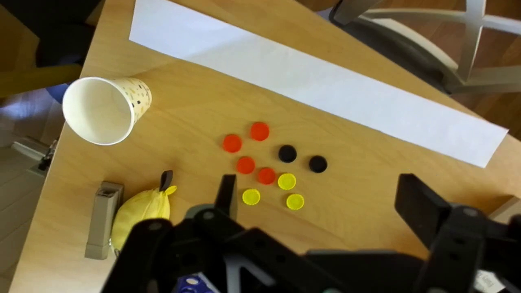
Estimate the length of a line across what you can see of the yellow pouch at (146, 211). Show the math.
True span ≈ 15.3 cm
Edge pixels: (110, 239), (176, 188)
Apparent span = √((176 - 110)² + (239 - 188)²) = 83 px
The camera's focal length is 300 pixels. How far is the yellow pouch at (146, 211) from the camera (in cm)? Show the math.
Distance from the camera = focal length · true span / apparent span = 300 · 15.3 / 83 = 55.3 cm
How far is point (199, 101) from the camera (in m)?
0.49
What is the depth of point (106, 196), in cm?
51.9
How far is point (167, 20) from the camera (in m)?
0.45
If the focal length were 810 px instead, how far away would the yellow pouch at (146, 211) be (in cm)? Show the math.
Distance from the camera = focal length · true span / apparent span = 810 · 15.3 / 83 = 149.3 cm
